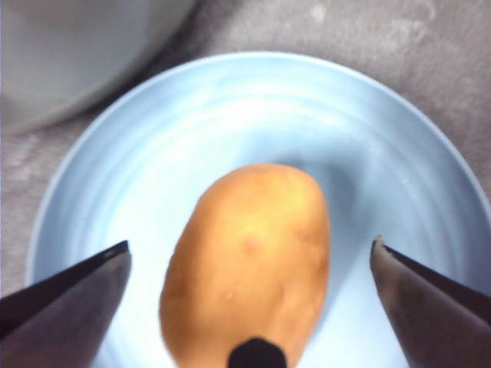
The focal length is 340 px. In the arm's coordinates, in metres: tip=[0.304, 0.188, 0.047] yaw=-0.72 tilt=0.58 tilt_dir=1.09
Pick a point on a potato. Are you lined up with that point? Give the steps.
Potato: pixel (249, 261)
Spot straight below the gripper: (251, 249)
Offset right in the image: about 0.003 m
Offset up in the image: about -0.003 m
Image right, in the arm's axes = (cos(yaw), sin(yaw)) = (cos(-0.72), sin(-0.72)) = (0.752, -0.659)
Image up, in the arm's axes = (-sin(yaw), cos(yaw)) = (0.659, 0.752)
Move = offset right * image right + offset up * image up = 0.003 * (0.752, -0.659) + (-0.003) * (0.659, 0.752) = (0.000, -0.004) m
Target = tip + move = (0.304, 0.188) + (0.000, -0.004) = (0.304, 0.184) m
Distance to move = sqrt(0.000^2 + (-0.004)^2) = 0.004 m
Lined up (within 0.02 m)? 0.004 < 0.02, so yes
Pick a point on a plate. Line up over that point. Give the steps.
Plate: pixel (231, 107)
Spot straight below the gripper: (251, 249)
Offset right in the image: about -0.014 m
Offset up in the image: about 0.069 m
Image right, in the arm's axes = (cos(yaw), sin(yaw)) = (cos(-0.72), sin(-0.72)) = (0.752, -0.659)
Image up, in the arm's axes = (-sin(yaw), cos(yaw)) = (0.659, 0.752)
Move = offset right * image right + offset up * image up = -0.014 * (0.752, -0.659) + 0.069 * (0.659, 0.752) = (0.035, 0.061) m
Target = tip + move = (0.304, 0.188) + (0.035, 0.061) = (0.339, 0.249) m
Distance to move = sqrt(0.035^2 + 0.061^2) = 0.070 m
Lined up already (within 0.02 m)? 0.070 >= 0.02, so no
